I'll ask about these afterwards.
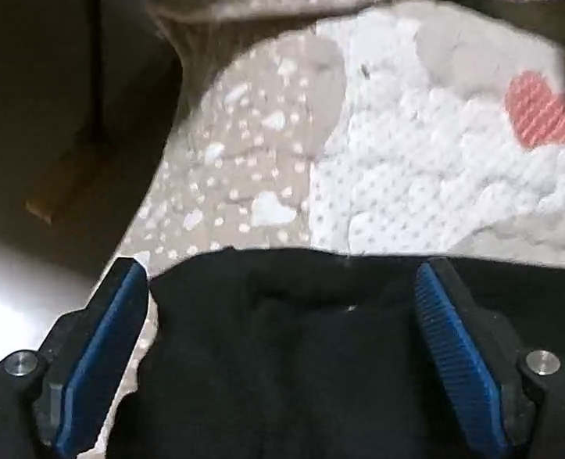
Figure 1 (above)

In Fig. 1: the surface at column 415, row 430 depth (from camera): 5 in
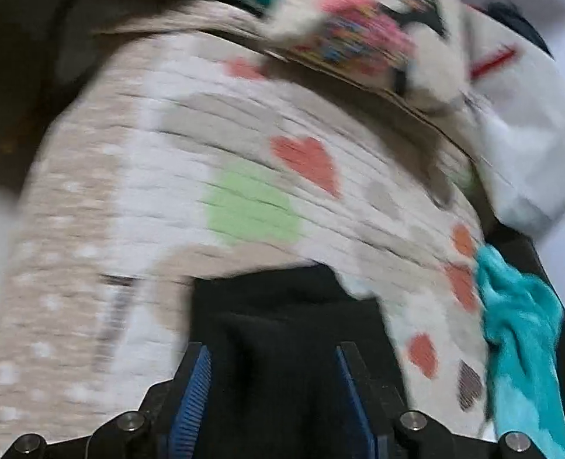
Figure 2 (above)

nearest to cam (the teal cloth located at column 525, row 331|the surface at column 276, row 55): the surface at column 276, row 55
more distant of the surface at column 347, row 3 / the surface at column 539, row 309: the surface at column 539, row 309
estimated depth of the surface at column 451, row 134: 19 in
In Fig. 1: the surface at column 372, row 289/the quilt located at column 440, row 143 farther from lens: the quilt located at column 440, row 143
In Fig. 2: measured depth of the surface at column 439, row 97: 17 in
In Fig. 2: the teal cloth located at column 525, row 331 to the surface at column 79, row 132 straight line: 24 in
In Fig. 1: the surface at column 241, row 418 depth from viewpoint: 4 in
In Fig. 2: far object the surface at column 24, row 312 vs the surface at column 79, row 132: the surface at column 79, row 132
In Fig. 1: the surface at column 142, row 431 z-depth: 4 in
